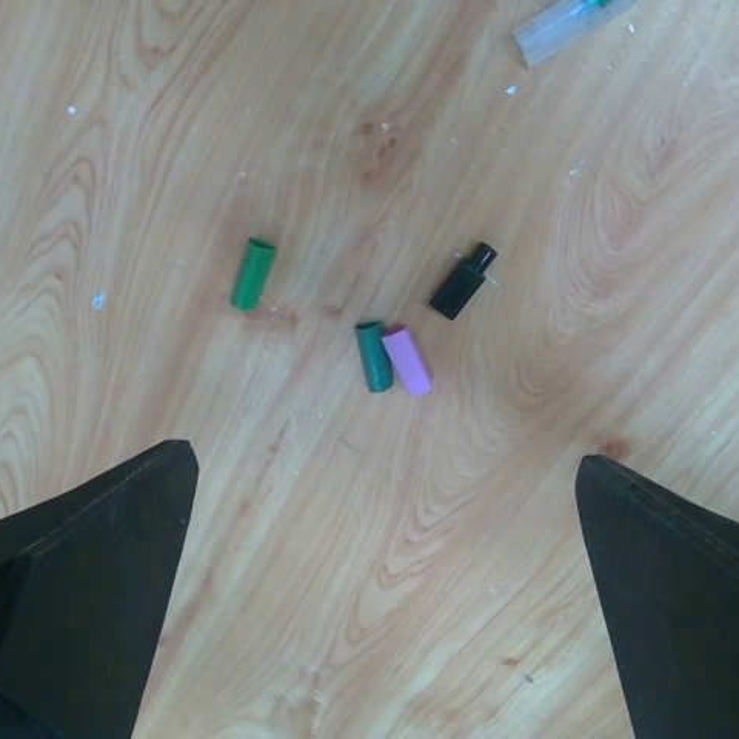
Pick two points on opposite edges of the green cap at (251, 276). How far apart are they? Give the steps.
Actual span ≈ 3.1 cm
Endpoints: (242, 308), (263, 242)
Apparent span = √((263 − 242)² + (308 − 242)²) = 69 px
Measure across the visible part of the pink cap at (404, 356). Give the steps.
Actual span ≈ 3.1 cm
Endpoints: (391, 329), (422, 393)
Apparent span = √((422 − 391)² + (393 − 329)²) = 71 px
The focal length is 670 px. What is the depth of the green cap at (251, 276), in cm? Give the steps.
Distance = focal length × actual span ÷ apparent span = 670 × 3.1 ÷ 69 = 30.1 cm
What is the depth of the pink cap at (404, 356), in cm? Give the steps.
Distance = focal length × actual span ÷ apparent span = 670 × 3.1 ÷ 71 = 29.3 cm
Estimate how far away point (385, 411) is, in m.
0.310
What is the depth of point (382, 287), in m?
0.290
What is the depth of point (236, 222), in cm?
28.8
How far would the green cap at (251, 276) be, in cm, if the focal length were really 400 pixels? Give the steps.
Distance = focal length × actual span ÷ apparent span = 400 × 3.1 ÷ 69 = 18.0 cm
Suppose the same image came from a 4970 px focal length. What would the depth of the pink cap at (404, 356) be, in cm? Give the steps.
Distance = focal length × actual span ÷ apparent span = 4970 × 3.1 ÷ 71 = 217.0 cm
